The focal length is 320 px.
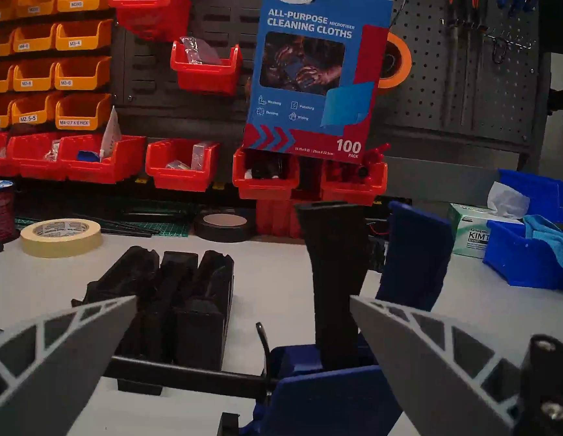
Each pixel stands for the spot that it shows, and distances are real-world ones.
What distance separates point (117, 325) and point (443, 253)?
5.18 inches

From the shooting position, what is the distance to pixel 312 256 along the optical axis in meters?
0.136

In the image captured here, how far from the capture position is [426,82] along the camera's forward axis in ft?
2.123

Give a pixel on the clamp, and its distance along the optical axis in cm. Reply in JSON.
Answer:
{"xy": [318, 396], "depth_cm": 13.8}

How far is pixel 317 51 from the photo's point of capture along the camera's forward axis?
0.425m

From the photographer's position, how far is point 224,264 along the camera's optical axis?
314 millimetres

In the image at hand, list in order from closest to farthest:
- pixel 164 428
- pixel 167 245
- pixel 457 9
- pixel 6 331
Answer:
pixel 6 331, pixel 164 428, pixel 167 245, pixel 457 9

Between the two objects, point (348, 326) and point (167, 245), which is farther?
point (167, 245)

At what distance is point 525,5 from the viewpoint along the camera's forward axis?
0.520 m

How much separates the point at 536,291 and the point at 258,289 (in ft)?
1.376

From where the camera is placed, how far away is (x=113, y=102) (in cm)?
61.7

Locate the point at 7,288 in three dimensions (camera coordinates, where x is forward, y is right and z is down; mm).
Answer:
(296, -304, 80)

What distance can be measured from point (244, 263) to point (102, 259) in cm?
19.8

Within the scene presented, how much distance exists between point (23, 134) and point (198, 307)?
55.4 cm

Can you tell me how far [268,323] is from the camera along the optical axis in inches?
12.41

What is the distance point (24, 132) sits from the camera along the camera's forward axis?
1.669 feet

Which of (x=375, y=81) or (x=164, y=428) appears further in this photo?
(x=375, y=81)

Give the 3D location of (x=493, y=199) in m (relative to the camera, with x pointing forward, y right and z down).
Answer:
(0.591, 0.403, -0.034)
